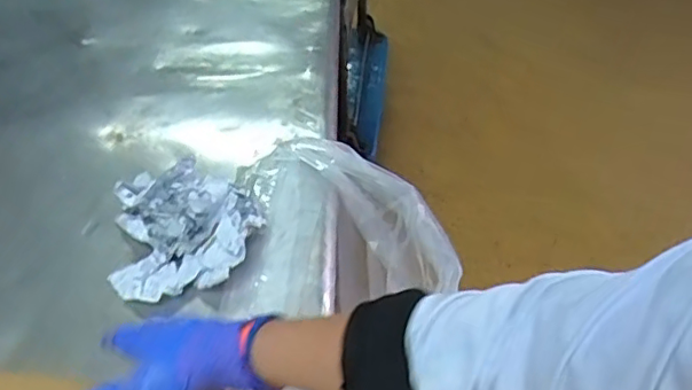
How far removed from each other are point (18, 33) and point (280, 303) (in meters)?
0.627

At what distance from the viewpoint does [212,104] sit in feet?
2.866

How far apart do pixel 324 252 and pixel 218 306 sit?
0.423 feet

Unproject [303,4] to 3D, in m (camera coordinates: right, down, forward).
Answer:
(-0.070, -0.311, 1.052)

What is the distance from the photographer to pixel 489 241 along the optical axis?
5.574 ft

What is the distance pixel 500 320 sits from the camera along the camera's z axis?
37.4cm

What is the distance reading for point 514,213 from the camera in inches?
69.44

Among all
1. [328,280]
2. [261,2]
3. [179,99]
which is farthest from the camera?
[261,2]

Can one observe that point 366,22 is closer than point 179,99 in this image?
No

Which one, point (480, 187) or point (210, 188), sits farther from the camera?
point (480, 187)

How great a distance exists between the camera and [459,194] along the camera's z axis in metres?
1.725

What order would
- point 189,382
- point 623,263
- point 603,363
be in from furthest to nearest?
point 623,263, point 189,382, point 603,363

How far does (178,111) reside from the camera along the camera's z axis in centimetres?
86.8

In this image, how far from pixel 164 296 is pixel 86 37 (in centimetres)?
48.1

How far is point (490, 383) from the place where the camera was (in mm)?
368

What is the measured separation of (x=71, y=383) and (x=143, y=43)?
56.3 centimetres

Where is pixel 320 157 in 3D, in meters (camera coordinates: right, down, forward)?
(-0.031, -0.046, 0.799)

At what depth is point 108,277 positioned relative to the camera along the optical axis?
706 millimetres

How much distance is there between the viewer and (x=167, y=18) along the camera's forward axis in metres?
1.015

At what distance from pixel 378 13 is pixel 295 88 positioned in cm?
151.1

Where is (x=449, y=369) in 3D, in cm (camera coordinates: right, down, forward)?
(6.1, 10.2, 38.0)

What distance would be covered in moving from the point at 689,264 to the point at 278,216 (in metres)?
0.516

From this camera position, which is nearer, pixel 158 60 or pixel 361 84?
pixel 158 60
